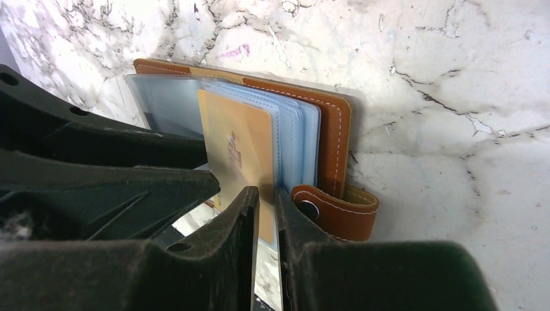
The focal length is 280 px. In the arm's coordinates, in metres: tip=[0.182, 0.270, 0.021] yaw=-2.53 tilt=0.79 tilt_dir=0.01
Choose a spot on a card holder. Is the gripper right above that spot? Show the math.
Card holder: pixel (346, 204)
Spot straight below the gripper: (280, 183)
Error right in the picture: about 0.047 m
Error up in the picture: about 0.016 m, after correcting for the viewing angle (in raw pixels, the point is below the landing spot)
Picture right, in the arm's axes = (cos(yaw), sin(yaw)) = (cos(-2.53), sin(-2.53)) = (-0.819, -0.574)
Picture up, in the arm's axes = (-sin(yaw), cos(yaw)) = (0.574, -0.819)
Move = error right * picture right + error up * picture up = 0.047 * (-0.819, -0.574) + 0.016 * (0.574, -0.819) = (-0.029, -0.040) m
Goal = tip + move = (0.182, 0.270) + (-0.029, -0.040) = (0.153, 0.230) m
Distance to move = sqrt((-0.029)^2 + (-0.040)^2) = 0.049 m
Lined up (within 0.02 m)? 0.049 >= 0.02, so no
